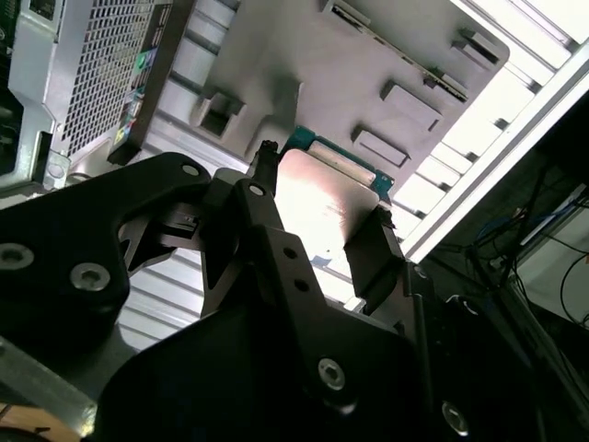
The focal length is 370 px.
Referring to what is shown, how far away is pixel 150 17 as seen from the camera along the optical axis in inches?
10.16

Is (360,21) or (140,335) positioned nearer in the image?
(360,21)

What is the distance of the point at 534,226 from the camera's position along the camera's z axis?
3.645 ft

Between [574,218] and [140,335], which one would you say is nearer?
[140,335]

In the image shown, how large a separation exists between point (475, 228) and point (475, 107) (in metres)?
1.18

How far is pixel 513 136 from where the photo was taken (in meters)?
0.35

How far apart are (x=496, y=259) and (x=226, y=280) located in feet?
4.82

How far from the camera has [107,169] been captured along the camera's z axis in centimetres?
31.0

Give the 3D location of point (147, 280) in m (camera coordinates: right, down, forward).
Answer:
(-0.187, 0.079, 0.469)

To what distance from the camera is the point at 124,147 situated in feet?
1.12

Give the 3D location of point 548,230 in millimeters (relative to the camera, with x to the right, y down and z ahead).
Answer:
(862, 39, 1216)

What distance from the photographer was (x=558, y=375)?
3.382 feet

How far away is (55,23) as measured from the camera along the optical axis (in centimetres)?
16.0

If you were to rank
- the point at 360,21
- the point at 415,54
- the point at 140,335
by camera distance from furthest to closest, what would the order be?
the point at 140,335
the point at 415,54
the point at 360,21

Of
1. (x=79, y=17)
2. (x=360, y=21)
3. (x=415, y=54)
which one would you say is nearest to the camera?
(x=79, y=17)

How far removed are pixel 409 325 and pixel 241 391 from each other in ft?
0.16

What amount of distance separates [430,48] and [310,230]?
23.9 centimetres

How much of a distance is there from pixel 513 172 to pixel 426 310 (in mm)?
1382

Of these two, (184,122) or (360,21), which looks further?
(184,122)

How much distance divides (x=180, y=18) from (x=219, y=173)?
0.776 ft

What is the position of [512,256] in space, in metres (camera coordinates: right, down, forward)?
(0.693, 0.118, 1.144)

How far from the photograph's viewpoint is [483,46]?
11.24 inches

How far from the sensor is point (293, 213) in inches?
5.98
